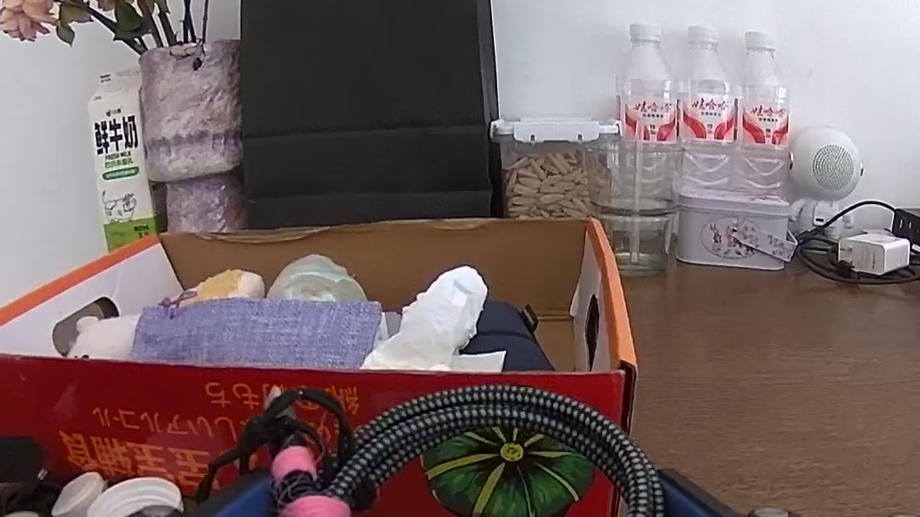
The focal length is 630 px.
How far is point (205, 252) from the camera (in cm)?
45.0
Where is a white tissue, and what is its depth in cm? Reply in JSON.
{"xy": [438, 325], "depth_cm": 26.6}
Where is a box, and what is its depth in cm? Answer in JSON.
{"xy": [95, 413], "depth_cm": 23.1}
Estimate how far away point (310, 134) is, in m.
0.59
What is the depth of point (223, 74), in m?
0.60
